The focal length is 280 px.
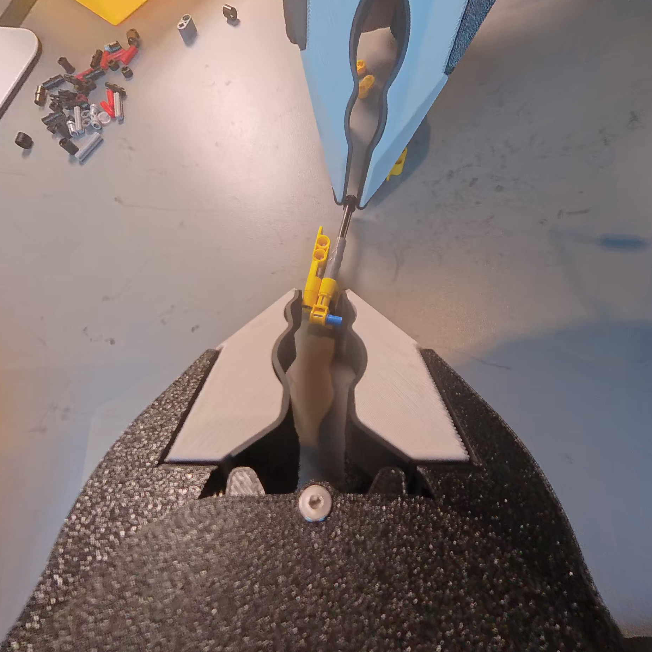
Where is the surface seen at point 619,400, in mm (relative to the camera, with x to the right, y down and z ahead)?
(132, 33, 130)

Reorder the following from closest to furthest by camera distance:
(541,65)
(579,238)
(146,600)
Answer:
1. (146,600)
2. (579,238)
3. (541,65)

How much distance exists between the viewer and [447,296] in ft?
0.492

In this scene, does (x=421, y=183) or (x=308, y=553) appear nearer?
(x=308, y=553)

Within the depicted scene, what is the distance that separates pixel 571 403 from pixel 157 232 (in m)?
0.245

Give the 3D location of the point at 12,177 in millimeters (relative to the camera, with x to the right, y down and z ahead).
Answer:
(-230, -110, 205)

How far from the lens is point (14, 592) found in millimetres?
137

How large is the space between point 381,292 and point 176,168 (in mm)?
164

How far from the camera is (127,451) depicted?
6.4 cm

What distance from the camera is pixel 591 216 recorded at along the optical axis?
15.1 cm

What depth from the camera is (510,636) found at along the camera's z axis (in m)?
0.039

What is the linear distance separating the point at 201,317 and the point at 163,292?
3.1cm

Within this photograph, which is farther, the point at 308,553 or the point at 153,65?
the point at 153,65

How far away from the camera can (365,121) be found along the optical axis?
18.3 centimetres

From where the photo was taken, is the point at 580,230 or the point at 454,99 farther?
the point at 454,99

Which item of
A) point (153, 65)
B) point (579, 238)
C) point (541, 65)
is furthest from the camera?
point (153, 65)

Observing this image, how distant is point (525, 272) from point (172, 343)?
0.195m

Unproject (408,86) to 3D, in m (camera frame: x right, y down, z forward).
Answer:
(0.036, -0.105, 0.124)

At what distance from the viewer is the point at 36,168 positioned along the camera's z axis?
205 mm

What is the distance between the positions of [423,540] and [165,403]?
67mm

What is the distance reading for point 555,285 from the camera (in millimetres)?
145

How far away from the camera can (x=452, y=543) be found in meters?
0.048

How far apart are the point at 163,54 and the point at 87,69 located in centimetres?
6.1
